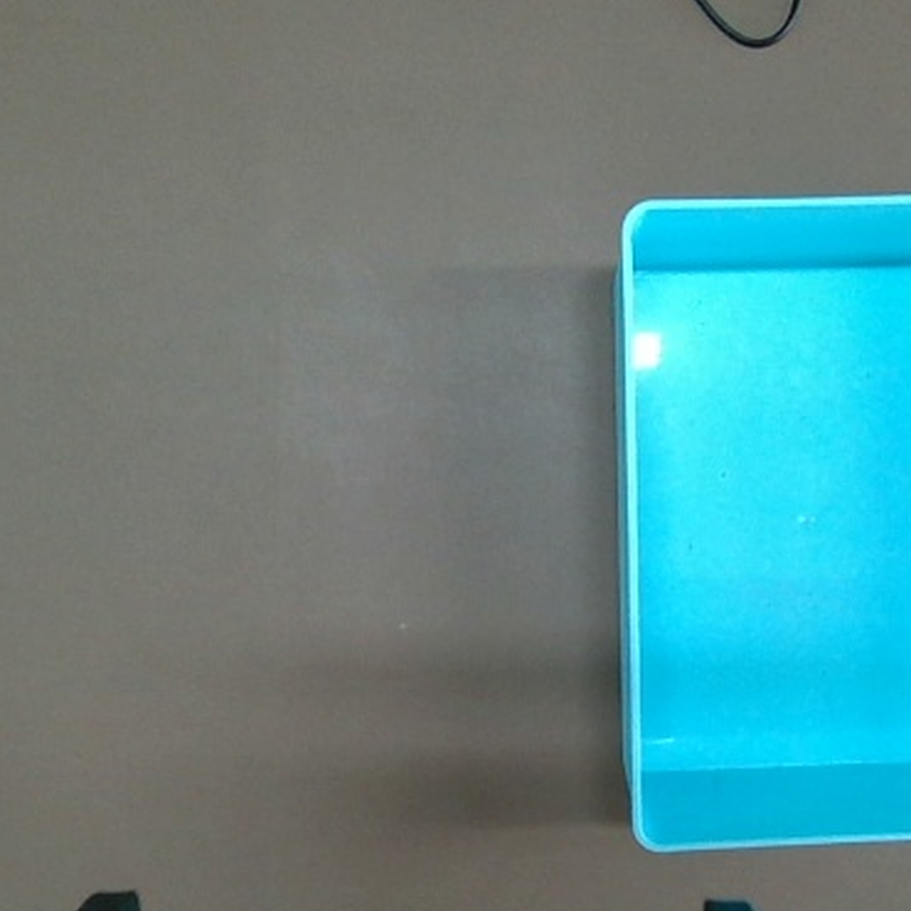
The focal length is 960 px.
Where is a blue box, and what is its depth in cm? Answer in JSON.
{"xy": [867, 382], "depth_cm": 55.6}
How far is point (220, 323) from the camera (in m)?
0.55
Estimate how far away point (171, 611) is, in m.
0.57
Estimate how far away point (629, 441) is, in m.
0.47
